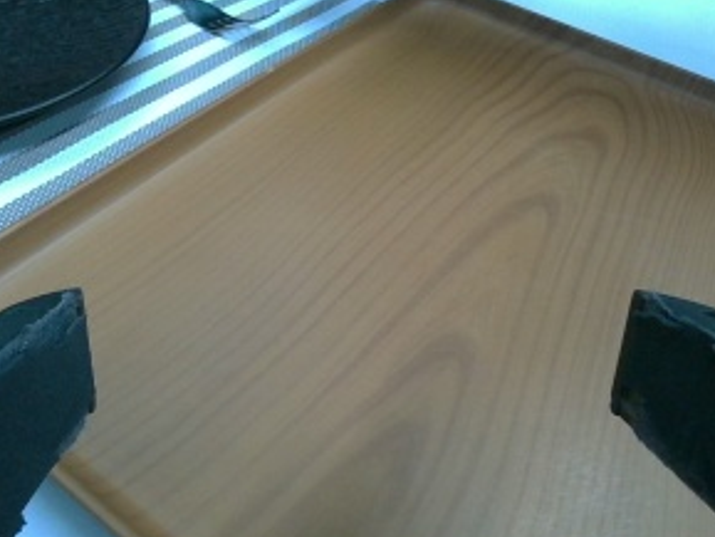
What's the camera-distance offset of the spot at pixel column 352, row 278 beyond the spot at pixel column 162, row 327, in centimetres? No need to be exact. Reply in plain English. Measured from the camera, the spot at pixel column 352, row 278 sits behind the spot at pixel column 162, row 327 by 3 centimeters.
What's the camera-distance offset of the spot at pixel column 92, row 33 beyond the spot at pixel column 171, row 206, in centimetres? No need to be exact. Reply in plain English. Measured from the camera, the spot at pixel column 92, row 33 sits behind the spot at pixel column 171, row 206 by 5 centimeters.
What's the camera-distance offset of the spot at pixel column 488, row 58 beyond the spot at pixel column 11, row 419, in centimetres? No need to be exact. Reply in plain English. Measured from the camera, the spot at pixel column 488, row 58 sits behind the spot at pixel column 11, row 419 by 27 centimeters.
Camera distance of the spot at pixel column 562, row 459, in centimetres? No need to be exact. Reply in plain English. The camera sees the spot at pixel column 562, row 459 at a depth of 17 centimeters.
Can you estimate how far the spot at pixel column 11, row 419 is from the spot at pixel column 162, row 327, in centimetres? No need to be exact. Reply in plain English. The real-world distance between the spot at pixel column 162, row 327 and the spot at pixel column 11, row 419 is approximately 11 centimeters.
So how far is the spot at pixel column 488, row 58 from the spot at pixel column 562, row 459, in centimetres? No need to be exact. Reply in plain English. distance from the spot at pixel column 488, row 58 to the spot at pixel column 562, row 459 is roughly 25 centimeters
